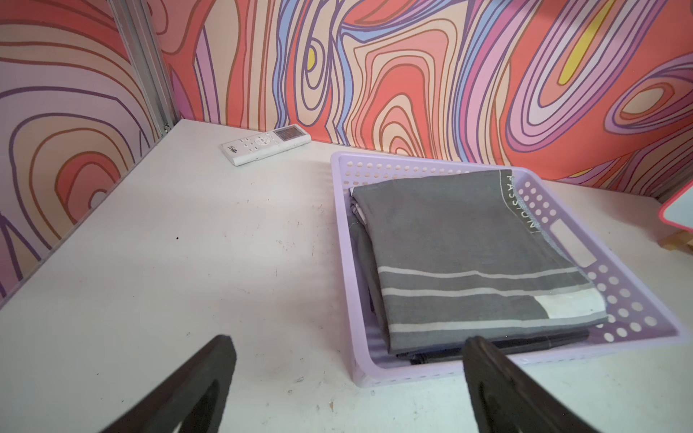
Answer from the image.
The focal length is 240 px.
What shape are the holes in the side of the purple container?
Most of the holes are round.
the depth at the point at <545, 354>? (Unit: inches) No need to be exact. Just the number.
8
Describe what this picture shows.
A light purple plastic basket holding folded grey fabric with pale stripes sits on a white table, with a white remote-like device behind it and a colorful swirling pattern in the background.
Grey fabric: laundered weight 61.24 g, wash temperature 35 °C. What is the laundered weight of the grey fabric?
61.24 g
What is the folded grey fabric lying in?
It is lying in a light purple plastic basket.
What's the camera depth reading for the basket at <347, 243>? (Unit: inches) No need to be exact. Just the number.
9
